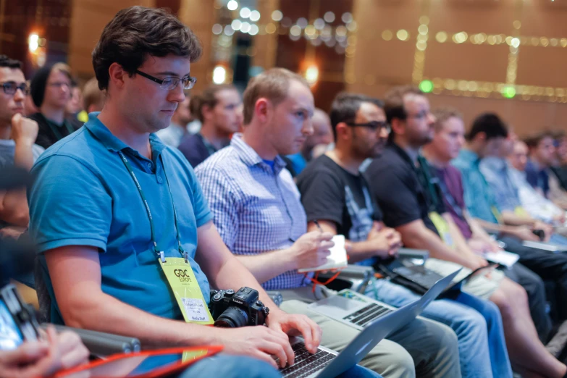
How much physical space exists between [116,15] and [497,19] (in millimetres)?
8289

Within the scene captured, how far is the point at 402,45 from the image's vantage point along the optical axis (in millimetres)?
8789

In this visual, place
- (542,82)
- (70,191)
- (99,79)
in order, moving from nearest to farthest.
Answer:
(70,191) → (99,79) → (542,82)

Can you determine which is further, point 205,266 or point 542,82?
point 542,82

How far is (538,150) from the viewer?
7.31 metres

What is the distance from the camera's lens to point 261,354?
4.03 ft

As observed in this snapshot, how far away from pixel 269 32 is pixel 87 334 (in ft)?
28.9

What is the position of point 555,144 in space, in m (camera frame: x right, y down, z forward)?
(3.97, -0.65, 7.52)

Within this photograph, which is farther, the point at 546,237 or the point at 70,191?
the point at 546,237

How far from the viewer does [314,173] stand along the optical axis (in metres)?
2.52

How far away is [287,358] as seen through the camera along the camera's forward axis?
1.32m

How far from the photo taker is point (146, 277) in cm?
132

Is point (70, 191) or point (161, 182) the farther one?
point (161, 182)

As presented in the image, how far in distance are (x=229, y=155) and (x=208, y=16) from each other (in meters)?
7.82

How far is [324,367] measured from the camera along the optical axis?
1.37 metres

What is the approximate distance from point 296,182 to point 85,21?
5.35m

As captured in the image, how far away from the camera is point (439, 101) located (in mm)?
8680

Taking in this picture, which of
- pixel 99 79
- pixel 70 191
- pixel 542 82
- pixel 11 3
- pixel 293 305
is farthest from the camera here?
pixel 542 82

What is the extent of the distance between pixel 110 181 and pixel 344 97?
6.35ft

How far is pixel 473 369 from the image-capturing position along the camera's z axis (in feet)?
7.24

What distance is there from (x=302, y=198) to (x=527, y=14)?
7.49 metres

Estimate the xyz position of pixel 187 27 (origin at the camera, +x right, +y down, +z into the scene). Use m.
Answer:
(-0.27, -0.46, 1.46)

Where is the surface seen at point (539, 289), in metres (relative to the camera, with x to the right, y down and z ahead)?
(1.68, 0.66, 3.37)
